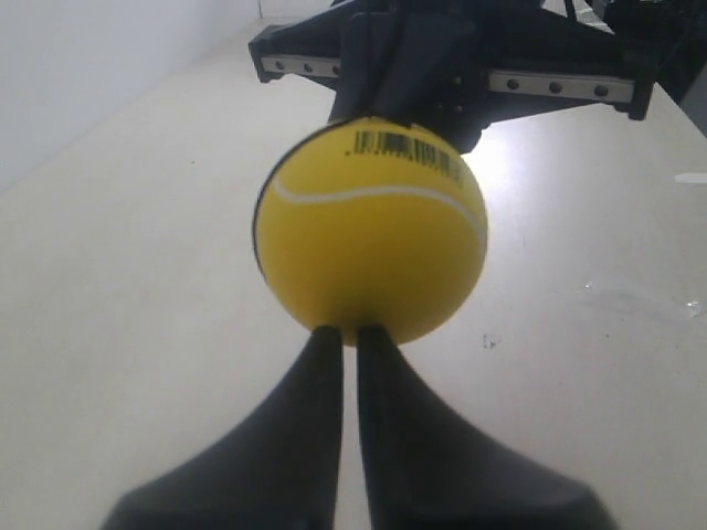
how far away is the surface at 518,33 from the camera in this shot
19 cm, roughly.

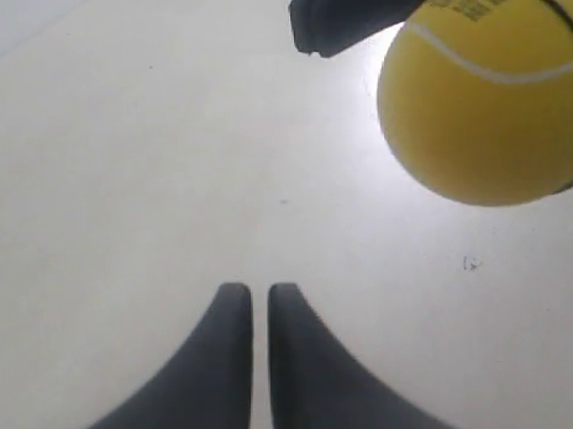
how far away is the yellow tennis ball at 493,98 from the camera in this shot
16 cm, roughly.

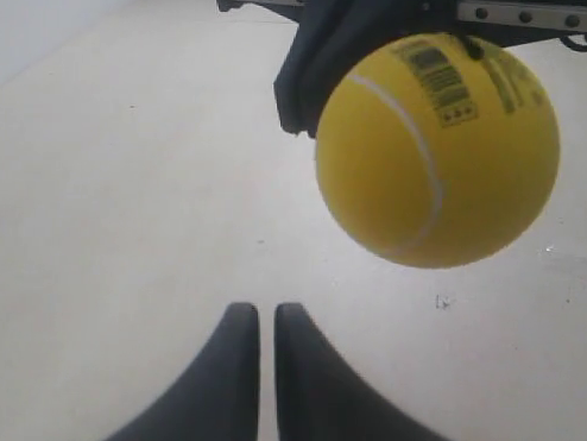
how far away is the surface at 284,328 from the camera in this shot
10 cm, roughly.

